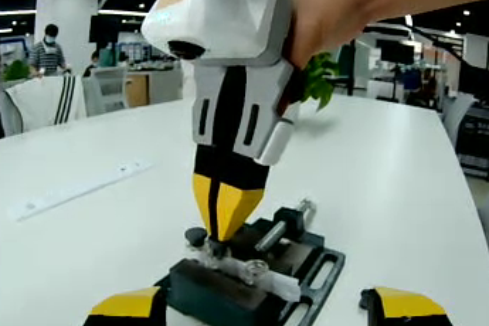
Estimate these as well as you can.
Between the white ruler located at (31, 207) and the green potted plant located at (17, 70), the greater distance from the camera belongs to the green potted plant.
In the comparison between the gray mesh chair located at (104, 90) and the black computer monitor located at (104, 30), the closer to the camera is the gray mesh chair.
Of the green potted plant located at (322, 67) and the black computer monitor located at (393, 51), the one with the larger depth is the black computer monitor.
